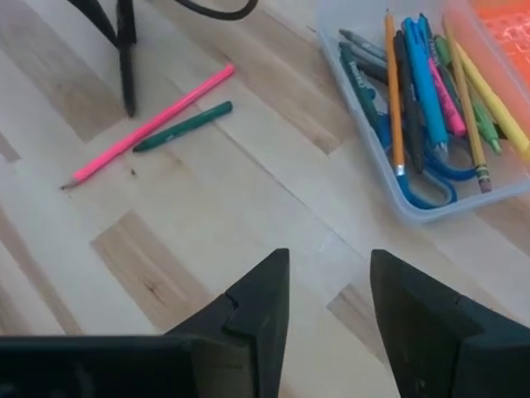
Prompt: Looking from the camera, where would a wedge on the yellow crayon stop it from drifting sideways into the pink pencil located at 154,123, right or left?
Response: left

Prompt: To crop away whatever lies beyond the yellow crayon, on the side opposite the wood-yellow pencil located at 394,88, which edge of the image would you trim, left or right?
Response: right

Prompt: With left and right reversed by mistake, which of the pink pencil located at 154,123 or the wood-yellow pencil located at 394,88 would be picked as 'the one on the left'?
Response: the wood-yellow pencil

